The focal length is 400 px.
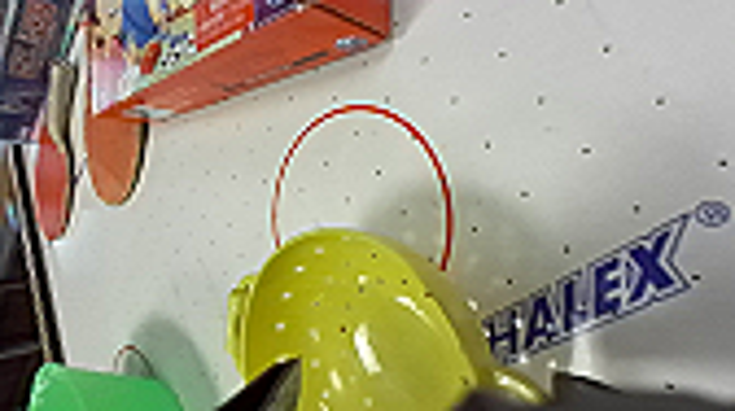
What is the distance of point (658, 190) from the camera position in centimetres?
12.8

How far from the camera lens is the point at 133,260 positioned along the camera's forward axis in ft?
1.346

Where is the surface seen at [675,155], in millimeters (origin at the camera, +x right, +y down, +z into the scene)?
(98, -16, 125)

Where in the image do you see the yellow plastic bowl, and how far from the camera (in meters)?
(356, 330), 0.196 meters

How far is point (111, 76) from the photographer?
11.58 inches

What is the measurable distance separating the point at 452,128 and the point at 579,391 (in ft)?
0.390

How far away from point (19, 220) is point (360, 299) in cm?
74.5

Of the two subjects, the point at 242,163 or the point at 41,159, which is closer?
the point at 242,163

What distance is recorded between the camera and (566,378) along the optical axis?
0.089 metres

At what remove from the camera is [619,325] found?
13.6 centimetres

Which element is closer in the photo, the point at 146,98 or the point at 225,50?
the point at 225,50

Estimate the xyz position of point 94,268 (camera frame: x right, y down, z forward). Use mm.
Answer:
(-337, 78, 488)

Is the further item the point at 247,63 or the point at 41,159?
the point at 41,159

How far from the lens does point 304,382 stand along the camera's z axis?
20.0 centimetres

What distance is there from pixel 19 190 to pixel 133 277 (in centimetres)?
45.3

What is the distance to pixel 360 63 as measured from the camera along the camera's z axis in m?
0.207

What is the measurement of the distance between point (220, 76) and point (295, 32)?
7.9cm

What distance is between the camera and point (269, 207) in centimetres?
26.1
